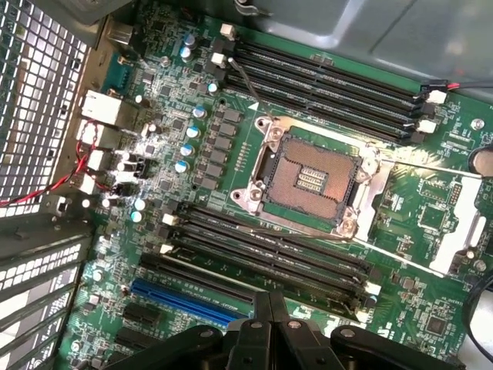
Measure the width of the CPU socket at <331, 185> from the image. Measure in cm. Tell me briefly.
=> Just about 8.6 cm.
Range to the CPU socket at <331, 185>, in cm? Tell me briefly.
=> Maybe 21.9 cm.
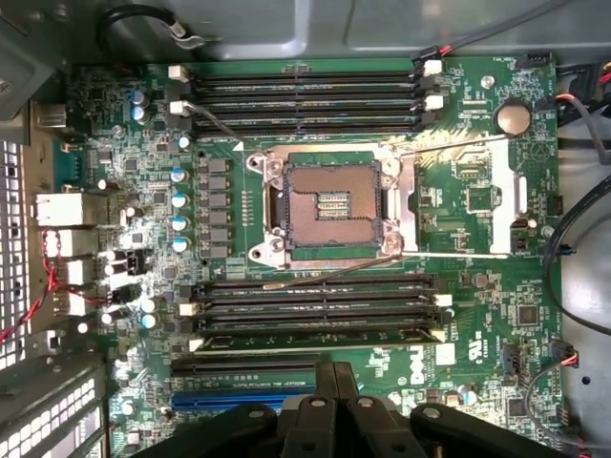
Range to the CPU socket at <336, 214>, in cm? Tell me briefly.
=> Maybe 23.1 cm.
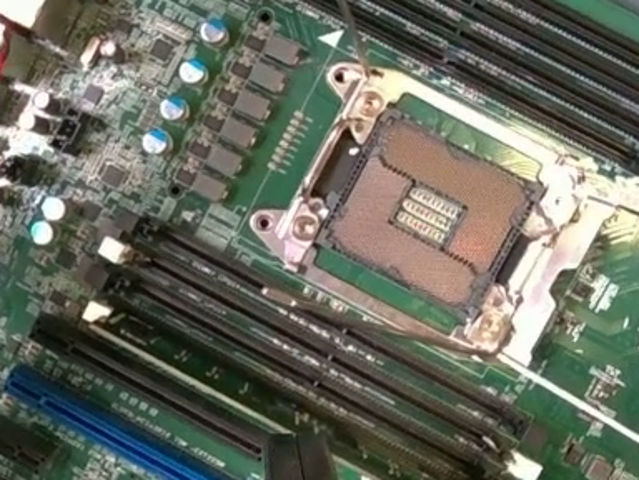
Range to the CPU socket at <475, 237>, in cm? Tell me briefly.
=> Maybe 21.9 cm.
